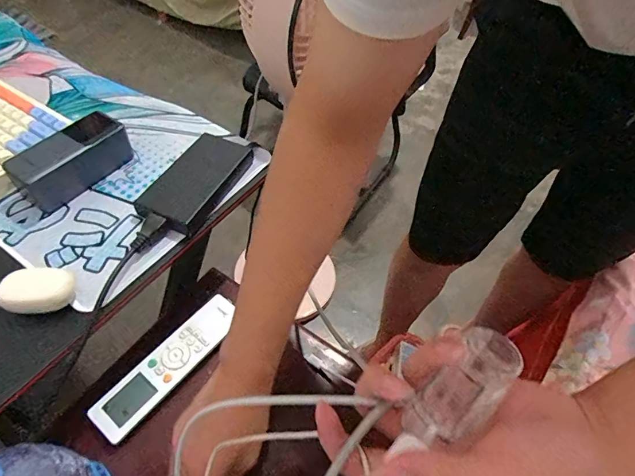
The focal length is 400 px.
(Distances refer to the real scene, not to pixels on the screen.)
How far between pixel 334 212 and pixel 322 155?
5.3 centimetres

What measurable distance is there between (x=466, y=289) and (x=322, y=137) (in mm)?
965

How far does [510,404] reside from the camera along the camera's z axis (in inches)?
9.44

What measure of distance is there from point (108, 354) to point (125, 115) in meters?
0.320

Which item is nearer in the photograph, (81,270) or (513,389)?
(513,389)

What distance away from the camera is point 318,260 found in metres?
0.372

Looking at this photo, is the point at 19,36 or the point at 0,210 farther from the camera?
the point at 19,36

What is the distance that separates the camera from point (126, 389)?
43.1 centimetres

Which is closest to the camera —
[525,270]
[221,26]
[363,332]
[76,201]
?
[76,201]

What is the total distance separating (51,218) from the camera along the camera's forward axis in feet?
1.415

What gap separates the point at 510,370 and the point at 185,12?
7.998ft

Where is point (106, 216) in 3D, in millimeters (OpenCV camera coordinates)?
(-236, -24, 439)

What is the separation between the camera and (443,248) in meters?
0.699

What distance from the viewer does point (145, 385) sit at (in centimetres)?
43.5

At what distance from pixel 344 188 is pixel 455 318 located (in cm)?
93.4

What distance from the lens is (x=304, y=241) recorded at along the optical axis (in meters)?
0.359

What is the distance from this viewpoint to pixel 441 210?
0.680 metres

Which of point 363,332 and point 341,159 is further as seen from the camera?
point 363,332

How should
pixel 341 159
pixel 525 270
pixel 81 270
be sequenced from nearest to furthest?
pixel 341 159 < pixel 81 270 < pixel 525 270

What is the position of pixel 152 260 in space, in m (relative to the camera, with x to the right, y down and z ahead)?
(-0.173, 0.023, 0.415)

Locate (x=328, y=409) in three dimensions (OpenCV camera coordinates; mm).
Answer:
(7, 103, 243)

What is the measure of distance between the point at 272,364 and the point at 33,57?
0.606 metres

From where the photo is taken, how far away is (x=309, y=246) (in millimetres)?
362
